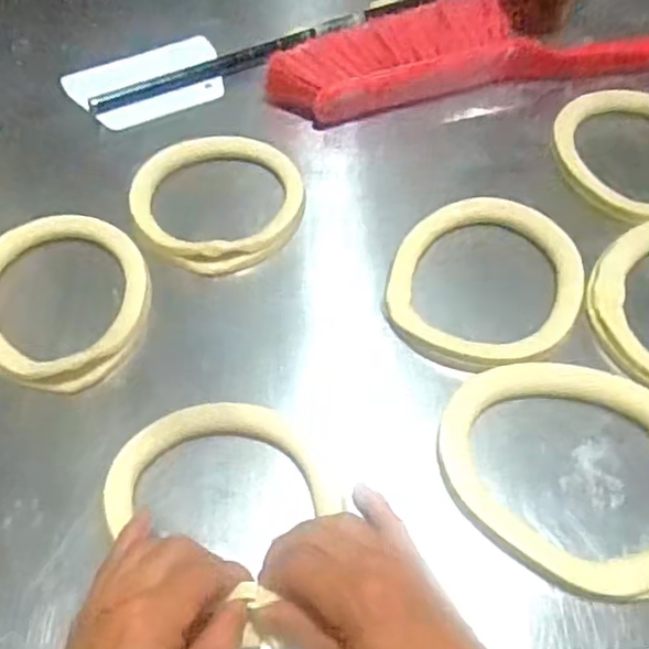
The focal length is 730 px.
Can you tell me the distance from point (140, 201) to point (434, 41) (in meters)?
0.330

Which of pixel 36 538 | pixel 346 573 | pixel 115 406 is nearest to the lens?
pixel 346 573

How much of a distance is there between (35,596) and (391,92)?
53.8 cm

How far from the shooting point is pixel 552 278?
1.912 feet

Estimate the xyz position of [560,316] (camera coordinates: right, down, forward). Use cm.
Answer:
(18.2, -0.6, 56.0)

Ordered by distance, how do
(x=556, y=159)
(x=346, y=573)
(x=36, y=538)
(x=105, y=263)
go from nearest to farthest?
(x=346, y=573) → (x=36, y=538) → (x=105, y=263) → (x=556, y=159)

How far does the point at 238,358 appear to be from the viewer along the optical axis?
0.558 meters

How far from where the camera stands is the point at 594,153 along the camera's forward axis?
2.260 ft

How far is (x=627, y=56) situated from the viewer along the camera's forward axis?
2.479 feet

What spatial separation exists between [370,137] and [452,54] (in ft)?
0.371

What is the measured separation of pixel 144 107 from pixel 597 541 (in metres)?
0.582

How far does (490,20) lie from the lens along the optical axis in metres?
0.757

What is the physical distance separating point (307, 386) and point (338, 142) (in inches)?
11.28

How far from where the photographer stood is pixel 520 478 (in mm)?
487

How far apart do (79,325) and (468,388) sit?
0.973ft

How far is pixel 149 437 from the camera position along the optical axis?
48.6 centimetres

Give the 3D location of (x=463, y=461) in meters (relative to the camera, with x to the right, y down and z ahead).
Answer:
(0.094, 0.093, 0.489)

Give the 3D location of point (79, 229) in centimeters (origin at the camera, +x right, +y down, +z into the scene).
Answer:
(-20.4, -7.9, 61.5)

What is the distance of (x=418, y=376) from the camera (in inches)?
21.35

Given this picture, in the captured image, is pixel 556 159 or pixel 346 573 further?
pixel 556 159

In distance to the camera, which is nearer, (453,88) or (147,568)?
(147,568)

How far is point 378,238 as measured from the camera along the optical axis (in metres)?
0.645

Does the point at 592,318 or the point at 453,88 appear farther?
the point at 453,88
